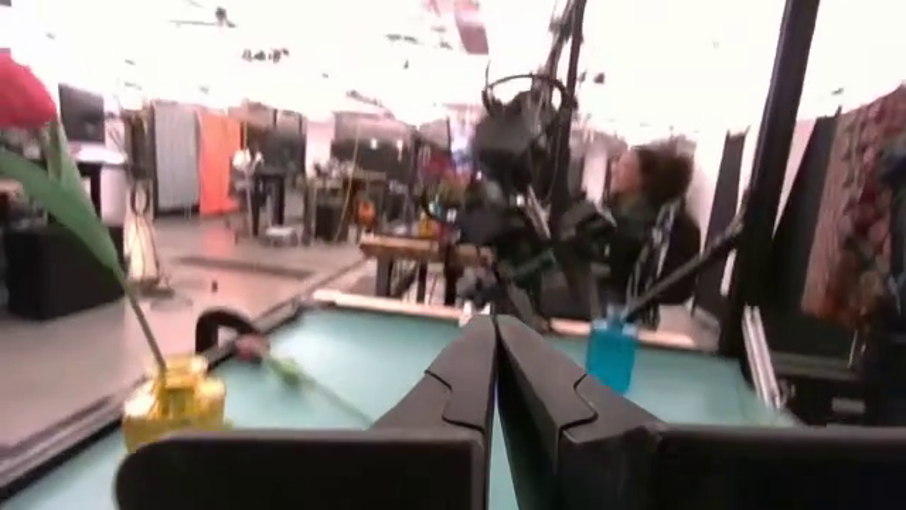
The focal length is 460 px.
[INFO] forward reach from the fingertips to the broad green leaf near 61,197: 211 mm.
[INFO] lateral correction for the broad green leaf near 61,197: Left.
